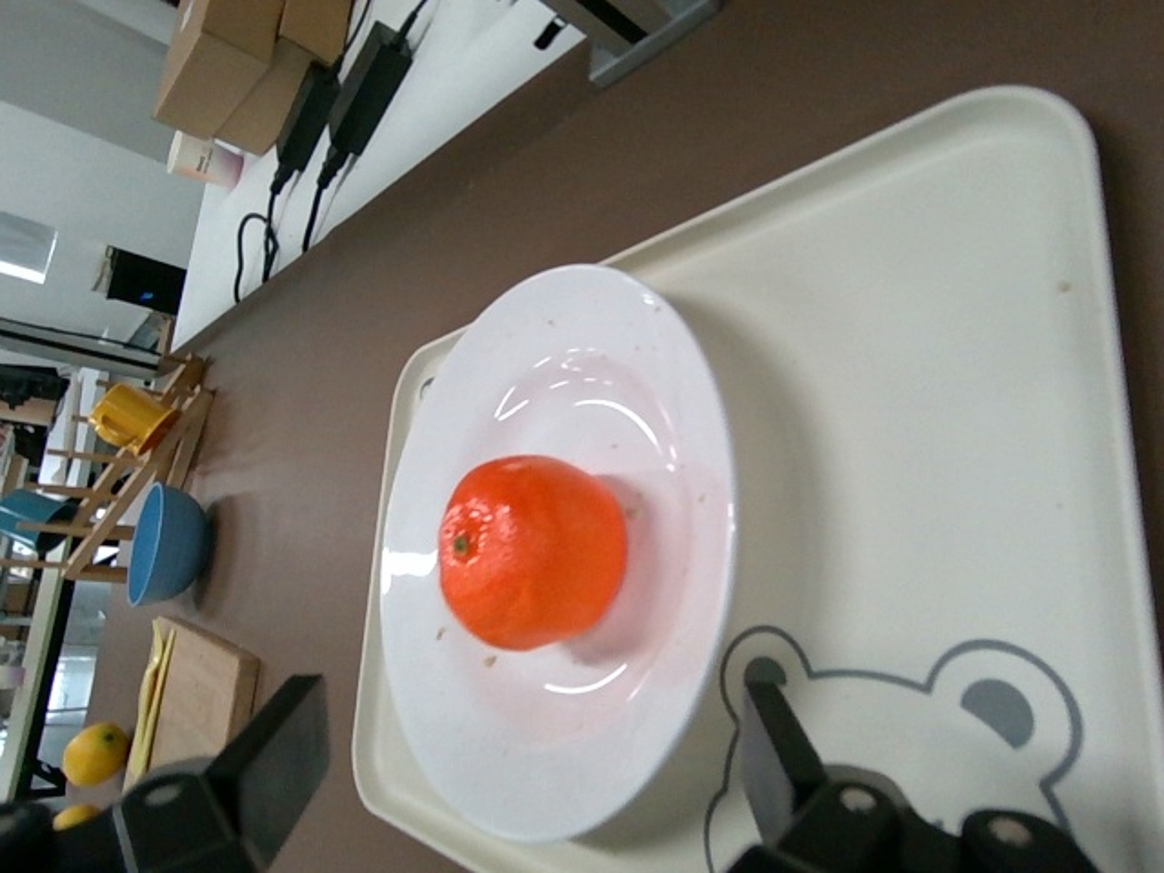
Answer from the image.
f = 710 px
3D dist the orange @ (531, 546) to the plate @ (579, 368) (cm) = 10
nearer the camera, the plate or the orange @ (531, 546) = orange
grip width for the orange @ (531, 546) (cm) = 7
